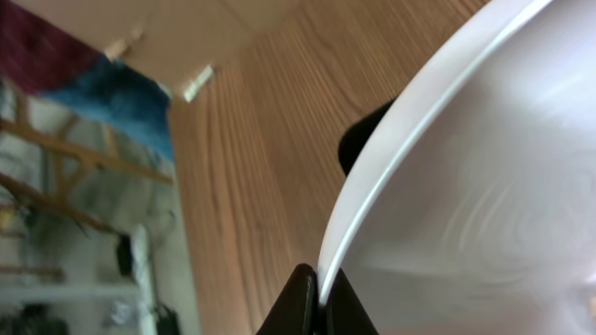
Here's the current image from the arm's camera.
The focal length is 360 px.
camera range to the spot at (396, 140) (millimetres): 68
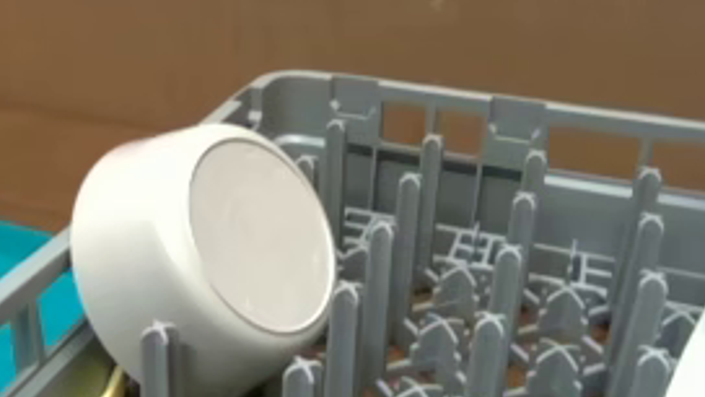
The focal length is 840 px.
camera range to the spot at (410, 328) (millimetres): 432
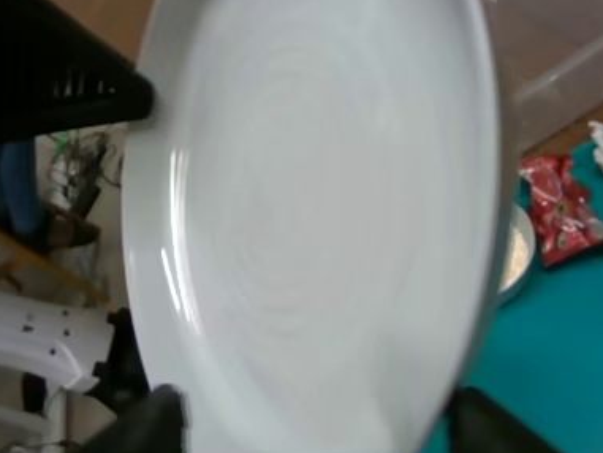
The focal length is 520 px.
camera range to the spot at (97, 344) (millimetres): 450
